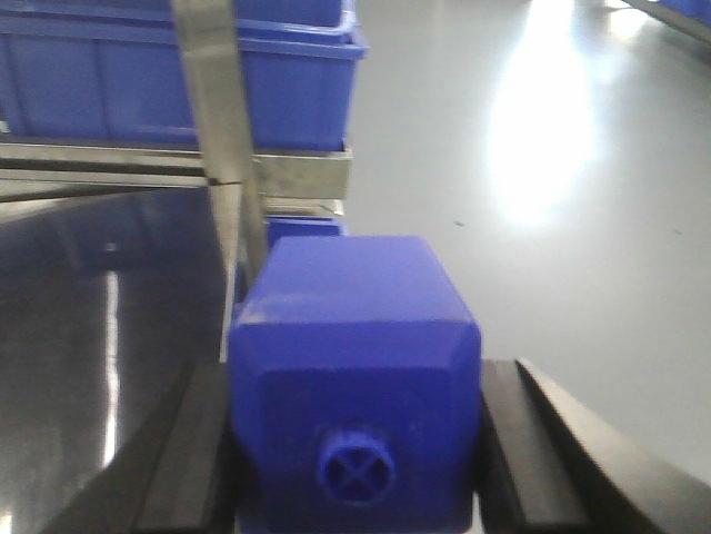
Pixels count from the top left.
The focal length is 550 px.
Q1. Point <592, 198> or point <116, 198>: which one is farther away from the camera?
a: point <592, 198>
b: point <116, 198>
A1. a

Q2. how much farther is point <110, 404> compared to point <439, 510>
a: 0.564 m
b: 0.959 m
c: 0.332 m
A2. c

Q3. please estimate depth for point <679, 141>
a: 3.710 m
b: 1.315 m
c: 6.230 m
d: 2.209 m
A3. d

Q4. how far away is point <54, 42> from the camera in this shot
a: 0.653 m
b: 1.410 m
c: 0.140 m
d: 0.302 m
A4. a

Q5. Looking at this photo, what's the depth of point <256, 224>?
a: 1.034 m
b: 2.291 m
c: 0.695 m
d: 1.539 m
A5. c

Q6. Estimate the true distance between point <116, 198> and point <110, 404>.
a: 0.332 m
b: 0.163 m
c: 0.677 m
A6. a

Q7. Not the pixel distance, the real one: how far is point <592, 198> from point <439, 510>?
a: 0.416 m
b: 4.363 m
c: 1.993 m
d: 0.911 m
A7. c

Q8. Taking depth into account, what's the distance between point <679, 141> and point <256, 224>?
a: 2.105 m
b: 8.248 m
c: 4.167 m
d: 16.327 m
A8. a

